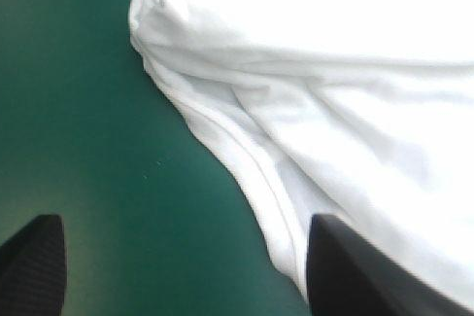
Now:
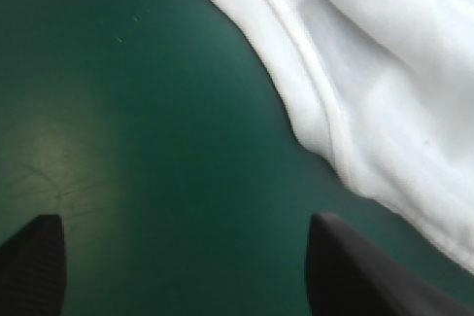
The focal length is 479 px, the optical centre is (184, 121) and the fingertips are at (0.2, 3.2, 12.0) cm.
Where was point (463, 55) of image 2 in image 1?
[387, 214]
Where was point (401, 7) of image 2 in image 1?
[345, 176]
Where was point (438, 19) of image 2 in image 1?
[370, 187]
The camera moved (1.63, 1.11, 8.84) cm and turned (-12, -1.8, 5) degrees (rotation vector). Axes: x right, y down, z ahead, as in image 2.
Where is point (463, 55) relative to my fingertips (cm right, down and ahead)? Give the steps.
Same point in image 1: (387, 214)
Lens distortion: small
Without the rotation = (387, 214) rotated by (12, 1.8, -5) degrees = (405, 95)
Parallax in x = 405 - 463 = -58 px
Pixels from centre = 405 - 184 = 221 px
Depth = (focal length · move right - pixels from centre · move ahead) / parallax = (479 · 1.63 - 221 · 8.84) / (-58) = (780.77 - 1953.64) / (-58) = -1172.87 / (-58) = 20.2 cm
Right of the camera ≈ 11.6 cm
Down from the camera ≈ -2.7 cm
Offset = (right, down, depth) - fingertips = (11.6, -2.7, 20.2) - (0.2, 3.2, 12.0) = (11.4, -5.9, 8.2) cm
Between the fingers? no
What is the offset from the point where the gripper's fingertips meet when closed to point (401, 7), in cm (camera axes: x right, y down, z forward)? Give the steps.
Same point in image 1: (345, 176)
Lens distortion: small
Without the rotation = (345, 176) rotated by (12, 1.8, -5) degrees = (362, 60)
Parallax in y = 60 - 7 = 53 px
Pixels from centre = 60 - 121 = -61 px
Depth = (focal length · move down - pixels from centre · move ahead) / parallax = (479 · 1.11 - (-61) · 8.84) / 53 = (531.69 - (-539.24)) / 53 = 1070.93 / 53 = 20.2 cm
Right of the camera ≈ 9.0 cm
Down from the camera ≈ -4.8 cm
Offset = (right, down, depth) - fingertips = (9.0, -4.8, 20.2) - (0.2, 3.2, 12.0) = (8.8, -8.0, 8.2) cm
Between the fingers? no
